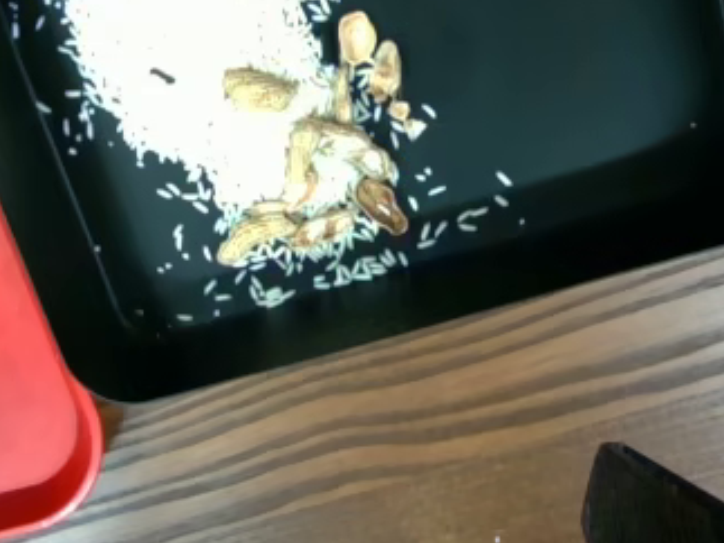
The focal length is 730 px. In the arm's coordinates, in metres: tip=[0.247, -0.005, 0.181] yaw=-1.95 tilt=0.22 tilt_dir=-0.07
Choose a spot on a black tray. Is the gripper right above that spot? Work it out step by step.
Black tray: at (642, 86)
Spot straight below the gripper: (295, 196)
Offset right in the image ≈ 0.123 m
Offset up in the image ≈ 0.043 m
Image right, in the arm's axes = (cos(yaw), sin(yaw)) = (cos(-1.95), sin(-1.95)) = (-0.370, -0.929)
Image up, in the arm's axes = (-sin(yaw), cos(yaw)) = (0.929, -0.370)
Move = offset right × image right + offset up × image up = 0.123 × (-0.370, -0.929) + 0.043 × (0.929, -0.370) = (-0.006, -0.130) m
New position = tip + move = (0.247, -0.005) + (-0.006, -0.130) = (0.241, -0.135) m
Length of the move = √((-0.006)² + (-0.130)²) = 0.130 m
Lined up (within 0.02 m)? 0.130 ≥ 0.02, so no
